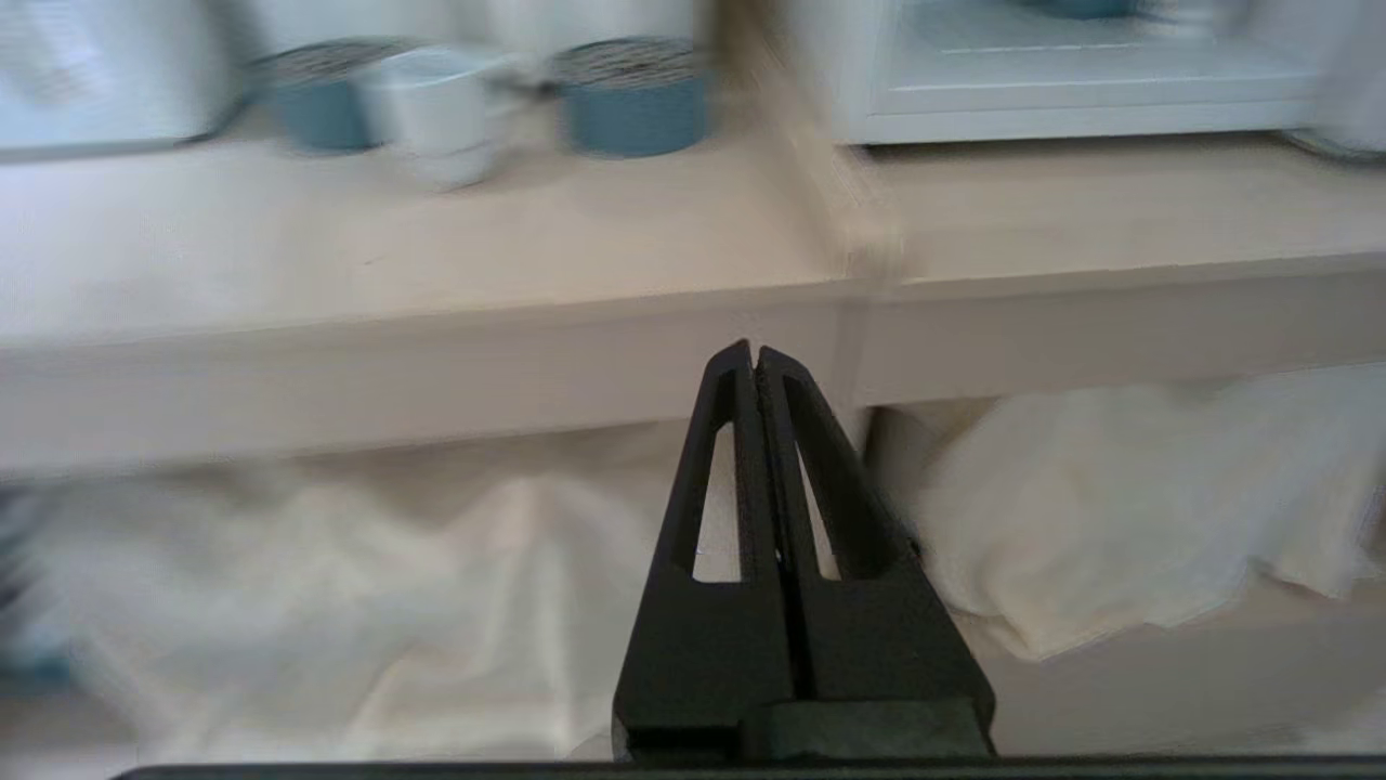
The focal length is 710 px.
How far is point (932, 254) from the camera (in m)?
0.423
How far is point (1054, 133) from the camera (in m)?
0.506
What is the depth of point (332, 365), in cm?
40.0
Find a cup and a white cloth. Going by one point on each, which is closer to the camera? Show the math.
Cup: at (440, 104), depth ~ 44.8 cm
White cloth: at (1099, 507), depth ~ 72.2 cm
Compare the depths: 44.8 < 72.2
Closer to the camera: cup
